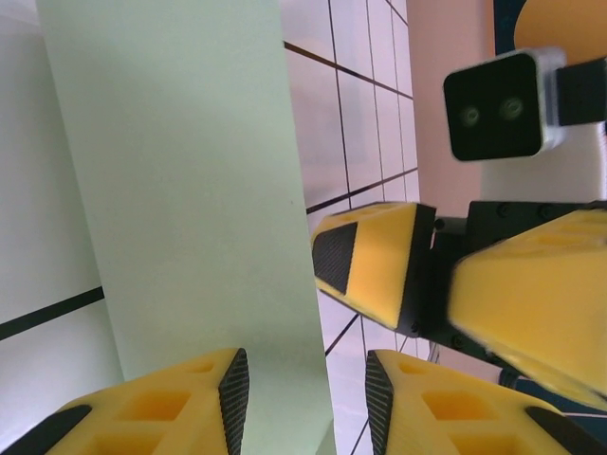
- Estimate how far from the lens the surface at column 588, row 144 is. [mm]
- About 140 mm.
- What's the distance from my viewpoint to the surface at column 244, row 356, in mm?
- About 91 mm.
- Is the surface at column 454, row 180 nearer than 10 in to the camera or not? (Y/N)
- N.
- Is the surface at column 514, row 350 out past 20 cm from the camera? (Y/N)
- N.
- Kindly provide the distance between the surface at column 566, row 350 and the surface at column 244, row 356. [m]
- About 0.073 m.
